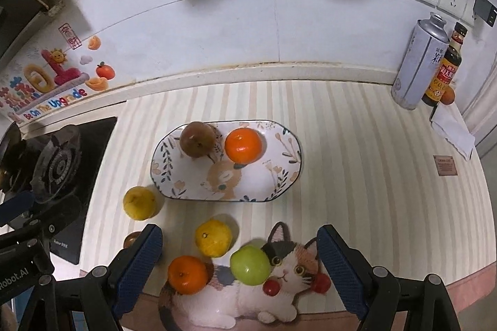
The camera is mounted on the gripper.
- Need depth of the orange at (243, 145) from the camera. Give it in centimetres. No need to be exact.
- About 35 cm.
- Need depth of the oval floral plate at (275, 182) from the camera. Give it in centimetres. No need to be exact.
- About 36 cm.
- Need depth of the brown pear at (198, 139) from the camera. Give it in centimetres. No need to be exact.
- About 37 cm.
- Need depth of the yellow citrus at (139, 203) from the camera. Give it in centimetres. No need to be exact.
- About 34 cm.
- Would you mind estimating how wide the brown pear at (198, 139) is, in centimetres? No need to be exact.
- 6 cm
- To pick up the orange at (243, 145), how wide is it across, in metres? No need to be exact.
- That'd be about 0.06 m.
